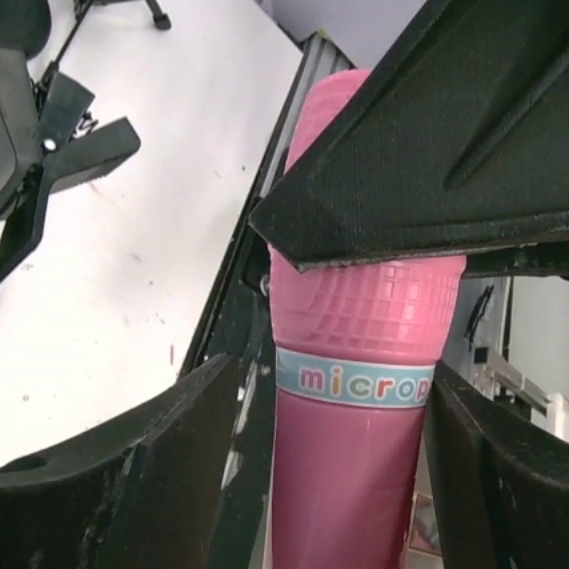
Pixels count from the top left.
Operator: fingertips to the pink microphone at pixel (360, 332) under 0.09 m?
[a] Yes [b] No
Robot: a
